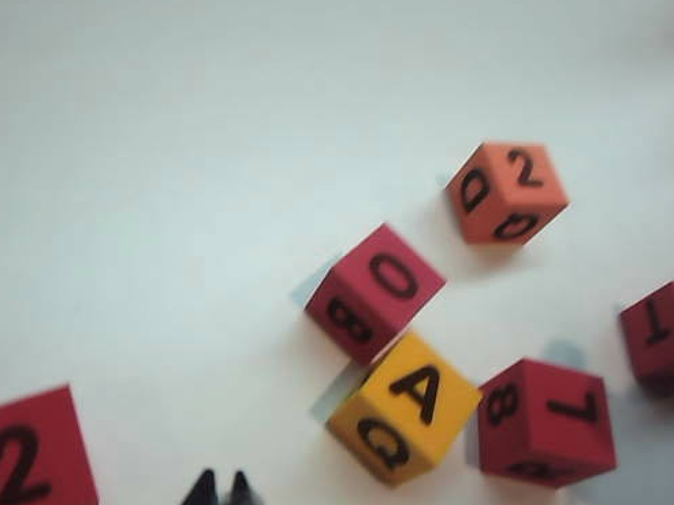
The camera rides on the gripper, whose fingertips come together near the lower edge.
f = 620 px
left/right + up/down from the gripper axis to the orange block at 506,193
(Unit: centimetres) The sideways and vertical offset from the gripper's axis to the orange block at 506,193 is 15.3 centimetres to the right and 8.8 centimetres down.
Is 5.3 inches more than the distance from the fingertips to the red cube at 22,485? no
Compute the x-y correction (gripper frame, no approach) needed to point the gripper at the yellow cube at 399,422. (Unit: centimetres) The sideways and vertical offset from the gripper's axis to the yellow cube at 399,422 is 6.5 centimetres to the right and 14.3 centimetres down.
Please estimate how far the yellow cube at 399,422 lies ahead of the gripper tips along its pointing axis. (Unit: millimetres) 161 millimetres more.
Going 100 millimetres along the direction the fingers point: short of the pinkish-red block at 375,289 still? yes
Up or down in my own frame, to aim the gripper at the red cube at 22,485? In the tool frame, pointing straight at the red cube at 22,485 requires the gripper to move down.
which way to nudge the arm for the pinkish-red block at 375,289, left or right Hmm, right.
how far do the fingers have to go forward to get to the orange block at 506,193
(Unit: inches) Close to 12.2 inches.
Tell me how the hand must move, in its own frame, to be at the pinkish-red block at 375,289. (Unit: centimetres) It's 5.8 centimetres to the right, 10.6 centimetres down and 22.3 centimetres forward.
